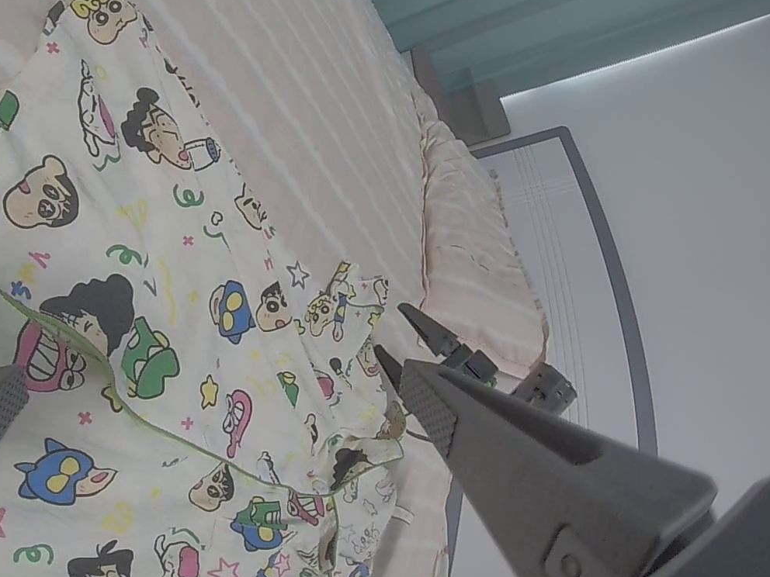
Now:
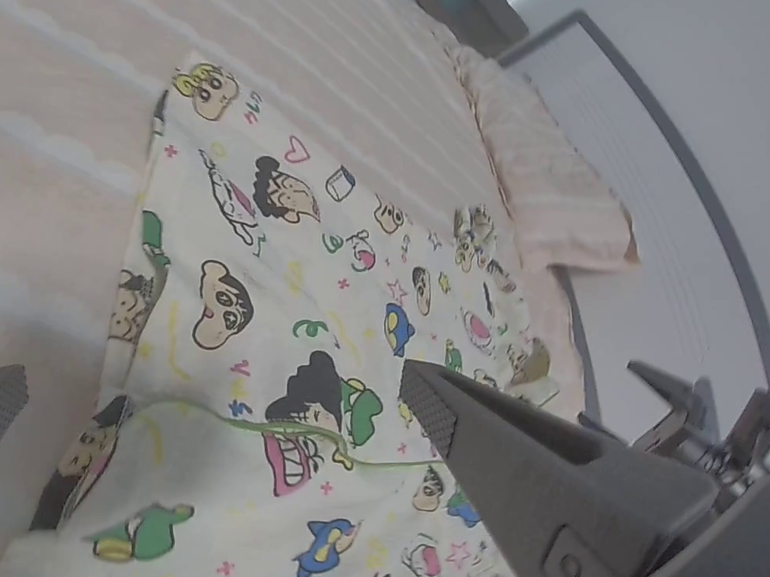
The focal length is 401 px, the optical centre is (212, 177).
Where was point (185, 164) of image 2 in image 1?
[62, 65]
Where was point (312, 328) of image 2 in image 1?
[126, 256]
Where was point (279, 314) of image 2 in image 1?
[100, 230]
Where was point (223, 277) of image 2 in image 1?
[60, 176]
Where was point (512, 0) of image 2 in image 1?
[505, 100]
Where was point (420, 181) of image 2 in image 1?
[329, 205]
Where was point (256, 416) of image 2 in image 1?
[32, 304]
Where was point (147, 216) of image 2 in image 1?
[8, 95]
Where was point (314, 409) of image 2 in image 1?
[87, 320]
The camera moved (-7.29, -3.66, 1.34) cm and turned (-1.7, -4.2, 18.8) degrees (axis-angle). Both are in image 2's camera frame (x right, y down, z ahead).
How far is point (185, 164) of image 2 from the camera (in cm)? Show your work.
Match in image 1: (62, 65)
Lens distortion: small
Corrected for the turn = (62, 65) rotated by (1.7, 4.2, -18.8) degrees = (64, 104)
Disparity in x = 64 − 185 = -121 px
Pixels from centre = 64 − 212 = -148 px
Depth = (focal length × move right − pixels from centre × move ahead) ÷ disparity = (401 × (-7.29) − (-148) × 1.34) ÷ (-121) = (-2923.29 − (-198.32)) ÷ (-121) = -2724.97 ÷ (-121) = 22.5 cm
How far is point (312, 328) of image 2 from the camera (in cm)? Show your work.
Match in image 1: (126, 256)
Lens distortion: too large to triangulate
Depth ≈ 21.4 cm
